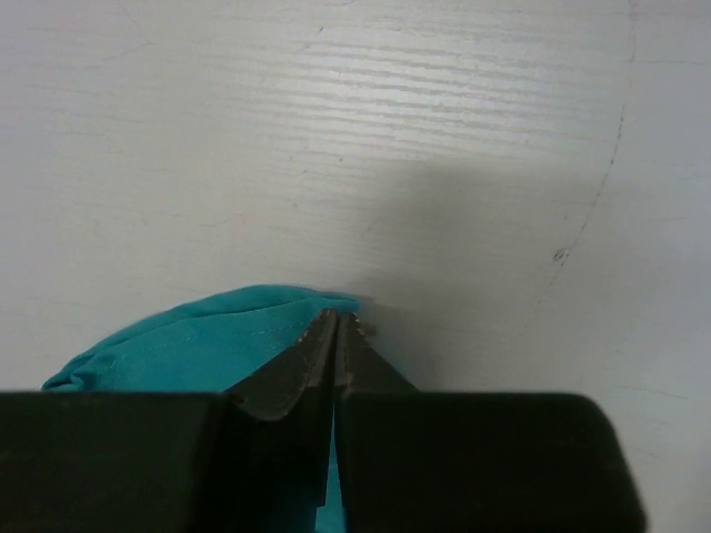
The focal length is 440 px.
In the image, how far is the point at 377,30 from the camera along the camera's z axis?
0.468 feet

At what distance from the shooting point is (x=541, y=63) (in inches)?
5.40

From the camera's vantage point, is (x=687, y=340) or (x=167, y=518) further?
(x=687, y=340)

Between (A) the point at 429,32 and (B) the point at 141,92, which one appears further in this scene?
(B) the point at 141,92

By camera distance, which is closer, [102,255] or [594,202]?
[594,202]

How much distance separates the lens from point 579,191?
14.4cm

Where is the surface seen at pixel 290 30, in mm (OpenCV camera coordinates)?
(-22, -83, 147)

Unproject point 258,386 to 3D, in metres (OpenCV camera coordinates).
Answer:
(-0.018, 0.021, 0.081)

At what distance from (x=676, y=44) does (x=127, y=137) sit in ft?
0.620

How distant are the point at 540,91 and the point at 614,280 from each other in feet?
0.226

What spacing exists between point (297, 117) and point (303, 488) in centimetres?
12.6

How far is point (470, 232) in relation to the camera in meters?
0.154

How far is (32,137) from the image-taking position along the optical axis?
6.79 inches

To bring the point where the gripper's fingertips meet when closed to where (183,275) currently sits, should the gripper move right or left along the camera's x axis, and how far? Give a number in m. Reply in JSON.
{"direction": "left", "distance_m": 0.064}

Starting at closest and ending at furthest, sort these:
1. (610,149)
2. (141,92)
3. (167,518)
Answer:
(167,518) → (610,149) → (141,92)

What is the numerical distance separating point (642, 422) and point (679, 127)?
0.342 ft

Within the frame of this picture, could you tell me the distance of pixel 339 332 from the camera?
12.0 centimetres

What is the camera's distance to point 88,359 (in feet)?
0.619

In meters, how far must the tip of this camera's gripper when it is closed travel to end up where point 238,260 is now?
0.050

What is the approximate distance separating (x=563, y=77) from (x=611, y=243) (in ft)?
0.187

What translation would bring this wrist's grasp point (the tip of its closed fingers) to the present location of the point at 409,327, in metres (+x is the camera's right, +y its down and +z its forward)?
(0.027, 0.004, 0.017)

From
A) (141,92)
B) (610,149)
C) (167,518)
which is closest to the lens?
(167,518)

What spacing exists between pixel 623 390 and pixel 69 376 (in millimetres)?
226

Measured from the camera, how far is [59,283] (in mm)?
187

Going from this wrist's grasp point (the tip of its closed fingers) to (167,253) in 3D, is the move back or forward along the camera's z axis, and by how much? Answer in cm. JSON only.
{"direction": "forward", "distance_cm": 2.6}

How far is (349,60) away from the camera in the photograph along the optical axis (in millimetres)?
146

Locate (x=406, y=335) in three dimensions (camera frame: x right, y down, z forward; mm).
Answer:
(19, 24, 167)
